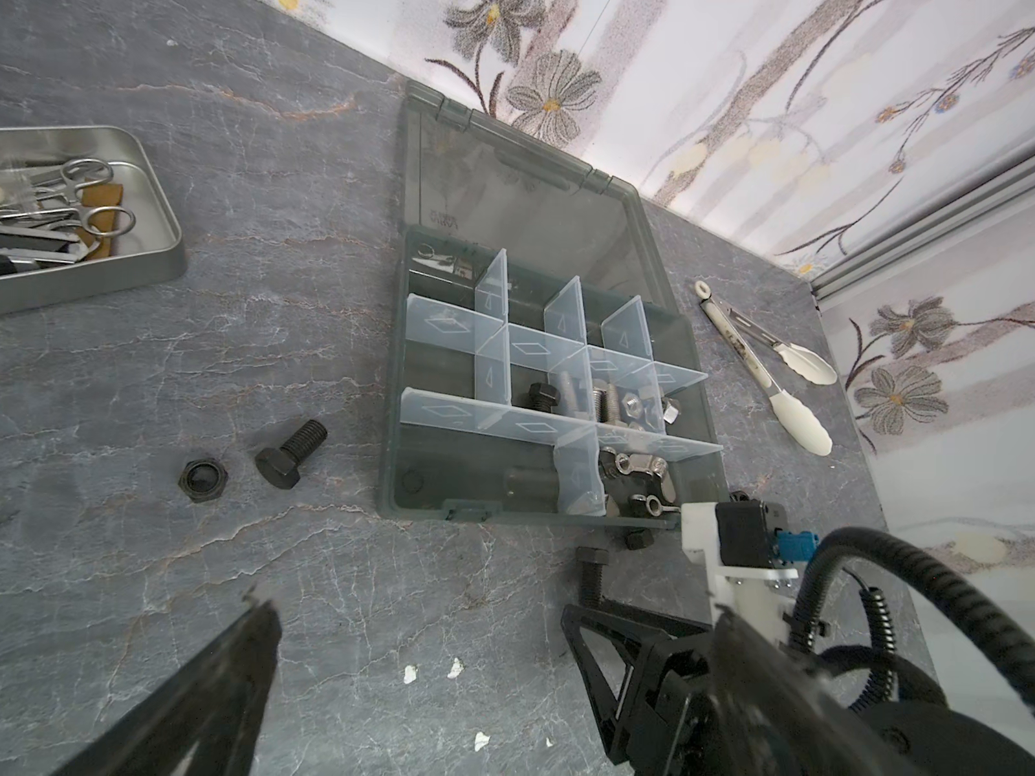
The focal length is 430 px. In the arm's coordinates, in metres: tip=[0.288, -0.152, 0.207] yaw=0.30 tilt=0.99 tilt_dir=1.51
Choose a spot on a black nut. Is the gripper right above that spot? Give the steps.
Black nut: at (204, 478)
Spot straight below the gripper: (328, 613)
Gap right in the image ≈ -0.076 m
Gap up in the image ≈ 0.064 m
Image right, in the arm's axes = (cos(yaw), sin(yaw)) = (cos(0.30), sin(0.30)) = (0.955, 0.296)
Image up, in the arm's axes = (-sin(yaw), cos(yaw)) = (-0.296, 0.955)
Move = gap right × image right + gap up × image up = -0.076 × (0.955, 0.296) + 0.064 × (-0.296, 0.955) = (-0.092, 0.039) m
Goal = tip + move = (0.288, -0.152) + (-0.092, 0.039) = (0.196, -0.113) m
Length of the move = √((-0.092)² + 0.039²) = 0.100 m
Lined up (within 0.02 m)? 0.100 ≥ 0.02, so no
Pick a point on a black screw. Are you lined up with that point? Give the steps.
Black screw: at (278, 462)
Spot straight below the gripper: (328, 613)
Gap right in the image ≈ -0.041 m
Gap up in the image ≈ 0.073 m
Image right, in the arm's axes = (cos(yaw), sin(yaw)) = (cos(0.30), sin(0.30)) = (0.955, 0.296)
Image up, in the arm's axes = (-sin(yaw), cos(yaw)) = (-0.296, 0.955)
Move = gap right × image right + gap up × image up = -0.041 × (0.955, 0.296) + 0.073 × (-0.296, 0.955) = (-0.061, 0.058) m
Goal = tip + move = (0.288, -0.152) + (-0.061, 0.058) = (0.227, -0.094) m
Length of the move = √((-0.061)² + 0.058²) = 0.084 m
Lined up (within 0.02 m)? 0.084 ≥ 0.02, so no
